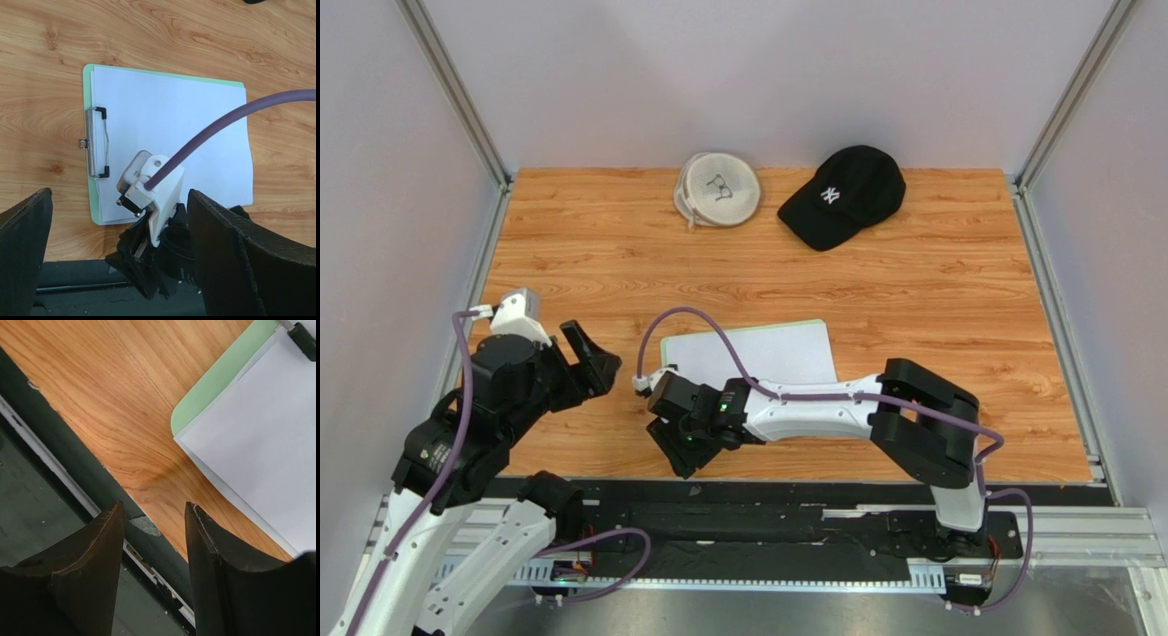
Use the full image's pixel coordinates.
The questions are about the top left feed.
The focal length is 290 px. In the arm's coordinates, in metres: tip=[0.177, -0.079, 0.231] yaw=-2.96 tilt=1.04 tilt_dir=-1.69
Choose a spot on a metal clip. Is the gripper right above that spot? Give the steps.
Metal clip: pixel (97, 141)
Spot straight below the gripper: (40, 190)
Offset right in the image ≈ 0.074 m
Offset up in the image ≈ 0.067 m
Image right, in the arm's axes = (cos(yaw), sin(yaw)) = (cos(-2.96), sin(-2.96)) = (-0.984, -0.181)
Image up, in the arm's axes = (-sin(yaw), cos(yaw)) = (0.181, -0.984)
Move = offset right × image right + offset up × image up = 0.074 × (-0.984, -0.181) + 0.067 × (0.181, -0.984) = (-0.061, -0.079) m
Goal = tip + move = (0.177, -0.079) + (-0.061, -0.079) = (0.116, -0.158) m
Length of the move = √((-0.061)² + (-0.079)²) = 0.100 m
Lined up (within 0.02 m)? 0.100 ≥ 0.02, so no
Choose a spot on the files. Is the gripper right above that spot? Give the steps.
Files: pixel (173, 132)
Spot straight below the gripper: (40, 190)
Offset right in the image ≈ 0.200 m
Offset up in the image ≈ 0.090 m
Image right, in the arm's axes = (cos(yaw), sin(yaw)) = (cos(-2.96), sin(-2.96)) = (-0.984, -0.181)
Image up, in the arm's axes = (-sin(yaw), cos(yaw)) = (0.181, -0.984)
Move = offset right × image right + offset up × image up = 0.200 × (-0.984, -0.181) + 0.090 × (0.181, -0.984) = (-0.181, -0.125) m
Goal = tip + move = (0.177, -0.079) + (-0.181, -0.125) = (-0.004, -0.204) m
Length of the move = √((-0.181)² + (-0.125)²) = 0.220 m
Lined up (within 0.02 m)? 0.220 ≥ 0.02, so no
